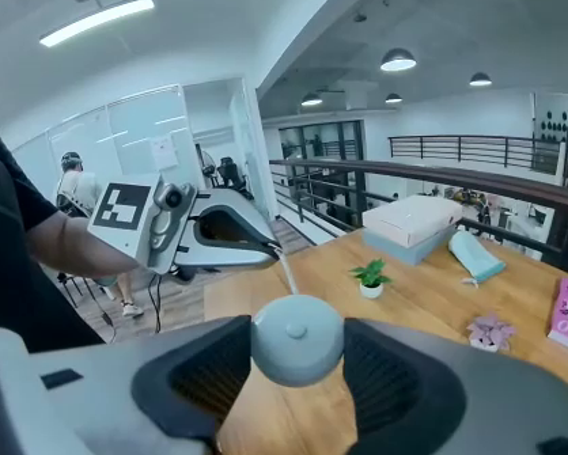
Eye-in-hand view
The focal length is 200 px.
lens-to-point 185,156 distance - 2.68 m
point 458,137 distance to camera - 4.12 m
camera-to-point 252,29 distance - 2.27 m
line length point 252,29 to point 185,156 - 2.15 m
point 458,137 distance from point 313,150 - 4.23 m
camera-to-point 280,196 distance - 3.88 m
